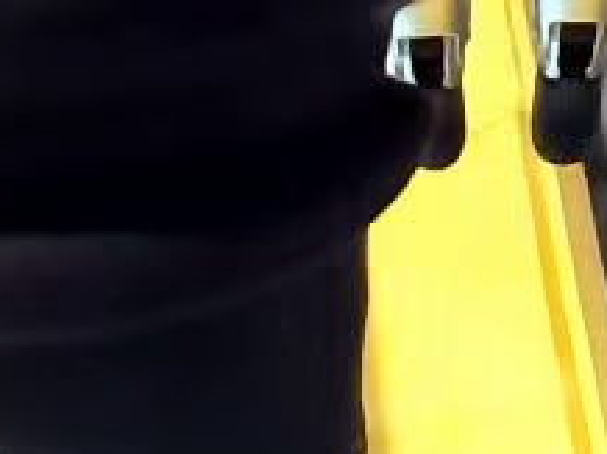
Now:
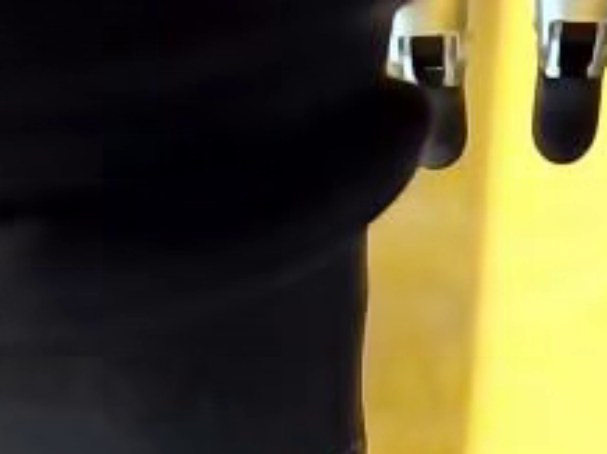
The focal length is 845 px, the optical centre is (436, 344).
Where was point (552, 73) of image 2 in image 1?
on the gripper
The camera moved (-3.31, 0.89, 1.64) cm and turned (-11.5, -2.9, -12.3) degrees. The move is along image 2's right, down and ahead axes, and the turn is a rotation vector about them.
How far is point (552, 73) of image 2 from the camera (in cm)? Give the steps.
Match in image 1: it moves with the camera, so can't triangulate
Depth ~ 18.4 cm
